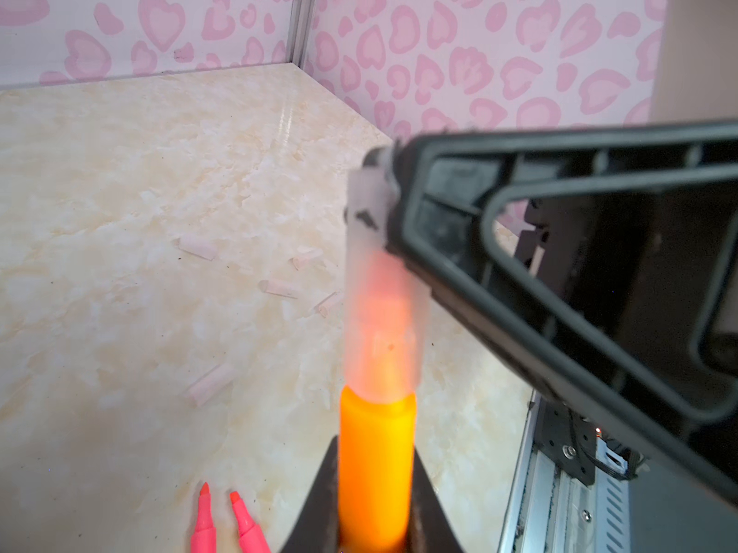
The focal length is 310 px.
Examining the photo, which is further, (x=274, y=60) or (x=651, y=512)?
(x=274, y=60)

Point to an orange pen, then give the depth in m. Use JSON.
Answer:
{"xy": [376, 469], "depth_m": 0.061}

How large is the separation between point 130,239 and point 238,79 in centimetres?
40.6

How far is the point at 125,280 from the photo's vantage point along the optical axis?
29.1 centimetres

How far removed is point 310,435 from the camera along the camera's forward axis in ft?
0.891

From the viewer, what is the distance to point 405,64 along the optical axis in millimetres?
631

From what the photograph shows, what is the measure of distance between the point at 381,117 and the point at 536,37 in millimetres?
323

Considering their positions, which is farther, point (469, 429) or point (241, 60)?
point (241, 60)

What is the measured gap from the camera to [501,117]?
58.7 centimetres

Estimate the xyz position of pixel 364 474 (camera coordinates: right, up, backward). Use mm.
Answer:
(-1, -37, -61)

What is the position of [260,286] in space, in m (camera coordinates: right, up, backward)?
(-0.119, -0.011, -0.339)

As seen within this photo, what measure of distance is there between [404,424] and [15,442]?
291 millimetres

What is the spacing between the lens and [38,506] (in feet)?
0.632

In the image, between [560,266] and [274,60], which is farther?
[274,60]

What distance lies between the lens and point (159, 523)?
207 millimetres

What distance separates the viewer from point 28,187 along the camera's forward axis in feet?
1.017

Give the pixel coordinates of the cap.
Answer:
[381,311]

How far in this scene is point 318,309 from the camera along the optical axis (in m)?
0.349

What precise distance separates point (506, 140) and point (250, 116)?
57.3cm
